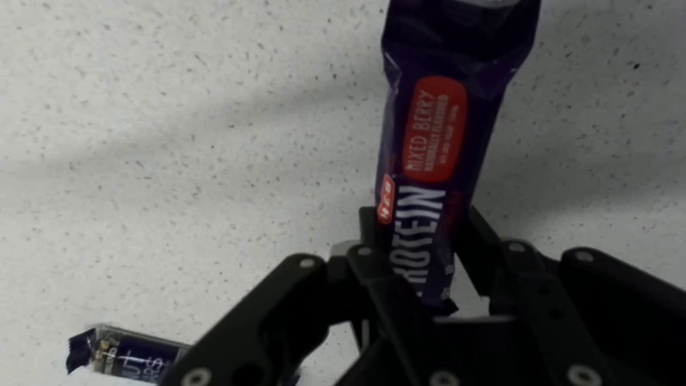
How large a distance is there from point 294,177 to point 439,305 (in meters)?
0.102

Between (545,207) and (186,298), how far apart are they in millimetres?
237

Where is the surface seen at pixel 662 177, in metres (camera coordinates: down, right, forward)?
(-0.006, 0.177, 0.219)

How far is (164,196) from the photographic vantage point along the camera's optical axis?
22.2 cm

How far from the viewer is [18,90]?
0.188 meters

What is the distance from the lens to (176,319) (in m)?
0.278

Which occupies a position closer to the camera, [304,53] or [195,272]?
[304,53]

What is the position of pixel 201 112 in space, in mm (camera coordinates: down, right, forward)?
(-38, -72, 195)

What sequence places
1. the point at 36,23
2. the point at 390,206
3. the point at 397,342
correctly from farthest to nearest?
1. the point at 36,23
2. the point at 390,206
3. the point at 397,342

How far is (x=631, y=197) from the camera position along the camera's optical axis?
0.740ft

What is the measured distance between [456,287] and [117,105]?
0.226 metres

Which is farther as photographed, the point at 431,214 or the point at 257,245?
the point at 257,245

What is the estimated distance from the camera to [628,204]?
228mm

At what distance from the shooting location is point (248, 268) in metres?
0.252

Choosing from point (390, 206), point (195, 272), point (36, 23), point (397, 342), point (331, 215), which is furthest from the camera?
point (195, 272)

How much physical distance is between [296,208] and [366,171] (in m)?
0.047

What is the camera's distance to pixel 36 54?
0.587 feet

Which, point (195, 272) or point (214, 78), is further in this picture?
point (195, 272)

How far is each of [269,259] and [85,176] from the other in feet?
0.370

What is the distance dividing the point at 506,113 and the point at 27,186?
26.1 centimetres

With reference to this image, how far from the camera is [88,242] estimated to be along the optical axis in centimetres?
23.9

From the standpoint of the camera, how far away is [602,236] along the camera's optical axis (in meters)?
0.241

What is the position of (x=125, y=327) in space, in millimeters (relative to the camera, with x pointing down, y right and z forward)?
(100, -160, 282)
